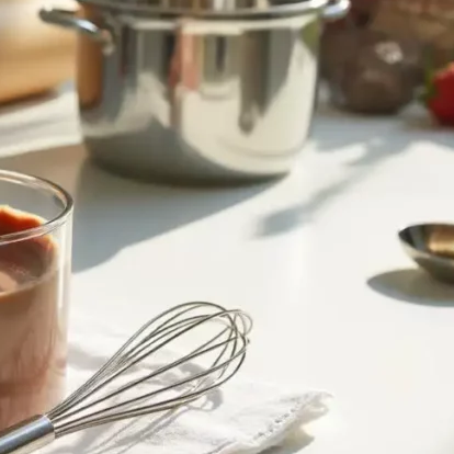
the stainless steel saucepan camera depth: 0.87 m.
